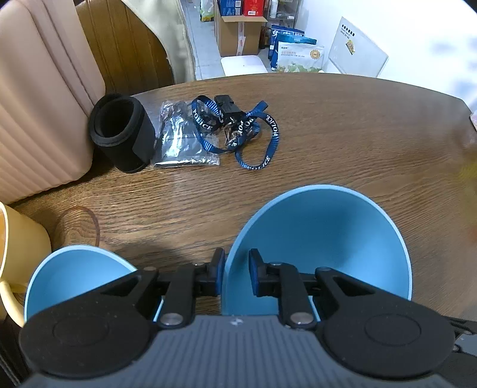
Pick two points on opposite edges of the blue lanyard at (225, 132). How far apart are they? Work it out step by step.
Real span: about 10.0 cm
Edge pixels: (194, 129), (278, 137)
Span in pixels = sqrt((278 - 194)^2 + (137 - 129)^2) = 84 px
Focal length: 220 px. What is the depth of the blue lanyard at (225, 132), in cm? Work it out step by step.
Depth = focal length * real span / span in pixels = 220 * 10.0 / 84 = 26.2 cm
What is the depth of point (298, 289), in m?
0.079
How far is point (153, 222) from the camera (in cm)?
21.9
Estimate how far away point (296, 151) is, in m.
0.259
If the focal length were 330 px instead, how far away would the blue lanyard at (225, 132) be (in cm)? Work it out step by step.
Depth = focal length * real span / span in pixels = 330 * 10.0 / 84 = 39.3 cm
